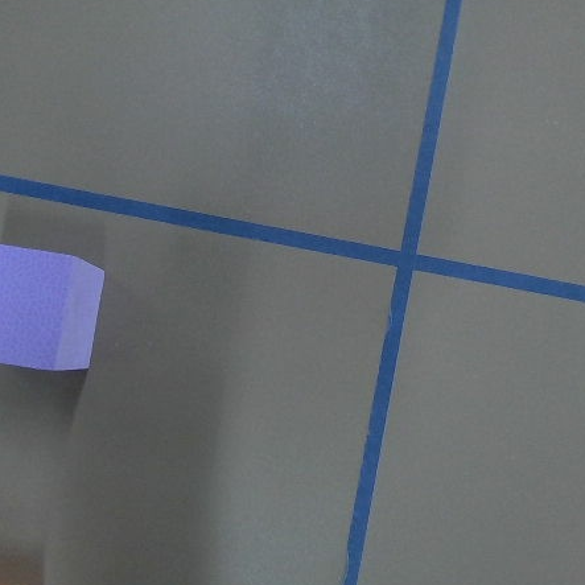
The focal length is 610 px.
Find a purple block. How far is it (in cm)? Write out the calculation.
Location: (23, 304)
Edges: (13, 365), (31, 250)
Size in the image = √((31 − 13)² + (365 − 250)²) = 116 px
Physical size ≈ 6.0 cm
Distance = focal length × physical size / size in the image = 610 × 6.0 / 116 = 31.6 cm
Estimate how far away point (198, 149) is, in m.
0.38
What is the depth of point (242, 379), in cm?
37.5
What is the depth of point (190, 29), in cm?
38.7
